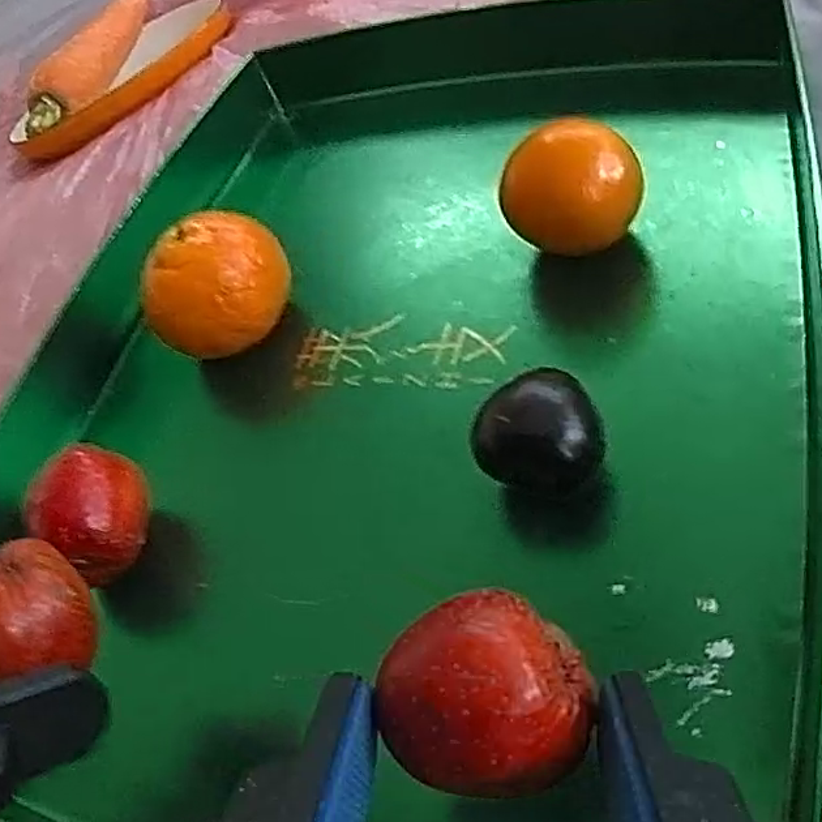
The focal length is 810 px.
The physical width of the red fruit at <482, 692> comes out to 3 cm.
To fit around the small dark plum at <540, 439>, the fingers should spread 3 cm.
Between the red fruit at <482, 692> and the green tray, the one lying at greater depth is the green tray.
